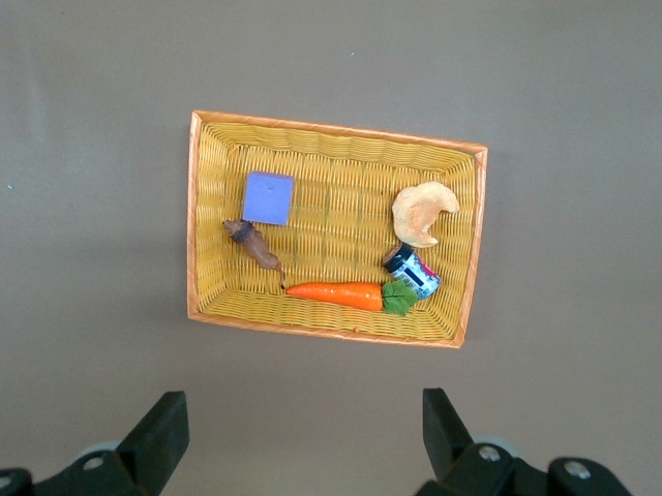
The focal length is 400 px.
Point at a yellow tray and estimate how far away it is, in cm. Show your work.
Location: (350, 171)
Edges: (188, 215), (479, 247)
Size in pixels = sqrt((479 - 188)^2 + (247 - 215)^2) = 293 px
Actual size: about 39.1 cm
Distance = focal length * actual size / size in pixels = 400 * 39.1 / 293 = 53.4 cm
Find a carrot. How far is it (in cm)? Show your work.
Location: (359, 295)
Edges: (288, 288), (382, 298)
Size in pixels = sqrt((382 - 288)^2 + (298 - 288)^2) = 95 px
Actual size: about 13.8 cm
Distance = focal length * actual size / size in pixels = 400 * 13.8 / 95 = 58.1 cm
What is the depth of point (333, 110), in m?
0.57
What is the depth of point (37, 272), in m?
0.60
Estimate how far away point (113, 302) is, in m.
0.60
